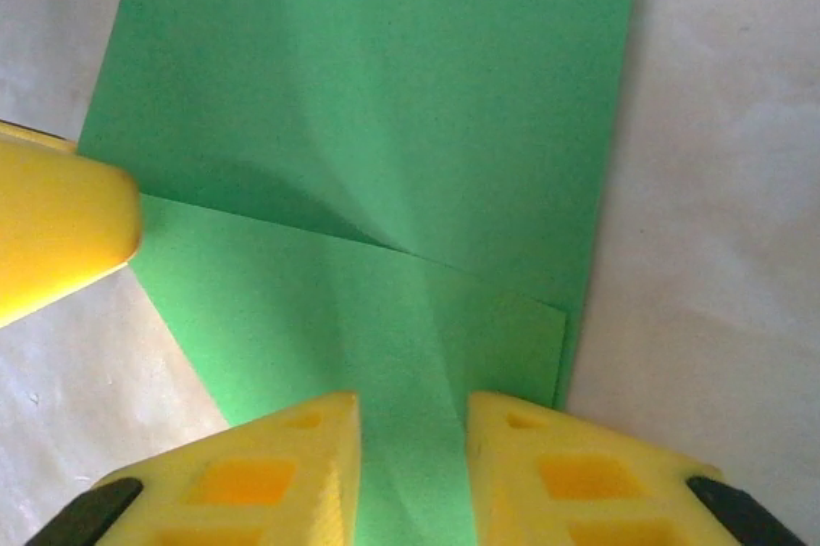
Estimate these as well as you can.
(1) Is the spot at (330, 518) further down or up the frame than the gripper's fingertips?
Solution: down
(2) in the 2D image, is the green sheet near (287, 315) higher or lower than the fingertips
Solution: higher
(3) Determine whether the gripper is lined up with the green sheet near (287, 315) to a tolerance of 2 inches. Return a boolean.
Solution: true
